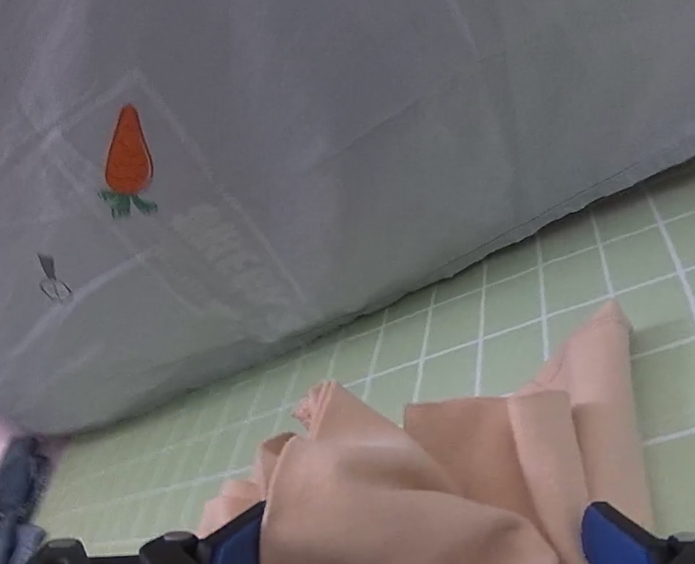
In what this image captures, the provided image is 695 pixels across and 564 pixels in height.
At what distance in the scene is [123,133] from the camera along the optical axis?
261 millimetres

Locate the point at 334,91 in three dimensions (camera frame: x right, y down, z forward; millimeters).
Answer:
(-9, -92, 248)

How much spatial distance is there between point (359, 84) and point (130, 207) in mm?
149

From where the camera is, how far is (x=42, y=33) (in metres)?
0.22

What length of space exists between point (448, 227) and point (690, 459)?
19.5 centimetres

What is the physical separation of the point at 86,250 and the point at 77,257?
14mm

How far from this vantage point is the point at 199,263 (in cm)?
33.5

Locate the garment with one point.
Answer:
[427,489]

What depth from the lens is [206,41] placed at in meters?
0.23

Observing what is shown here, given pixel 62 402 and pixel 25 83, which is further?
pixel 62 402

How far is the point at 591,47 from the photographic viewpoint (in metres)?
0.23

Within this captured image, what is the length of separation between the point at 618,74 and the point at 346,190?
158 millimetres

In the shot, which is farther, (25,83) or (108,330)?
(108,330)

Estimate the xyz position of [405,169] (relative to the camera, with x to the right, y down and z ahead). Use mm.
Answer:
(30, -61, 284)

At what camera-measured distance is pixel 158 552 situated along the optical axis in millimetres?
83

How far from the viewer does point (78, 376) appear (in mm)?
465

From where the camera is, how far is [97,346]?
0.42m

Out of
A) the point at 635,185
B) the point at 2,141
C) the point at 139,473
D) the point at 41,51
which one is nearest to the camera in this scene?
the point at 41,51
